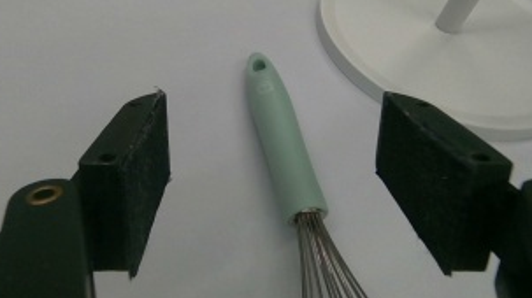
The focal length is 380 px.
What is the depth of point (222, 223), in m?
0.199
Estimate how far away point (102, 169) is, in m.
0.069
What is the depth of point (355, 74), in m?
0.268
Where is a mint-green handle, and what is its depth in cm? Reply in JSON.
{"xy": [299, 193], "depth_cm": 18.4}
